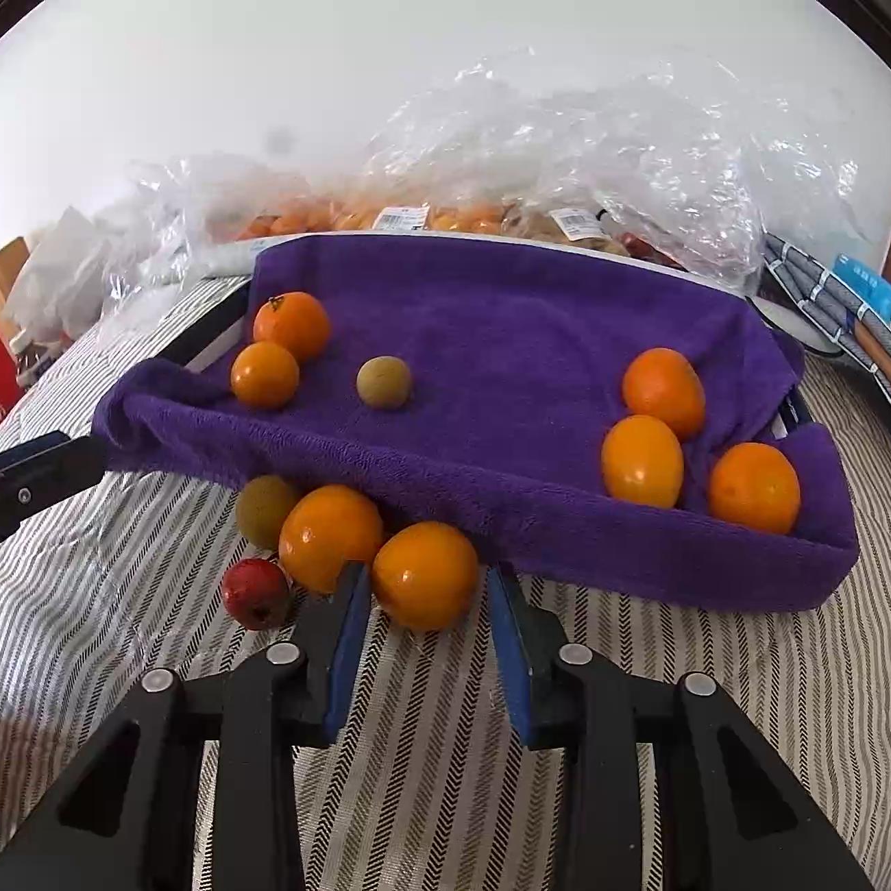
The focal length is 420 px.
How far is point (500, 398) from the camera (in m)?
0.192
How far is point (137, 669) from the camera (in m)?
0.115
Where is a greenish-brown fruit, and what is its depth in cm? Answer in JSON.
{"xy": [265, 511], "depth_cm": 13.9}
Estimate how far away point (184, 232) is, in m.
0.281
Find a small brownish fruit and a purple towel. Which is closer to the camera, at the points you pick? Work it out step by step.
Small brownish fruit: pixel (384, 382), depth: about 18.0 cm
Purple towel: pixel (490, 330), depth: about 23.2 cm
Compare the depths: 18.0 < 23.2
Answer: small brownish fruit
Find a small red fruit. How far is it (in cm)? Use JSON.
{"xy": [255, 593], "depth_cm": 11.9}
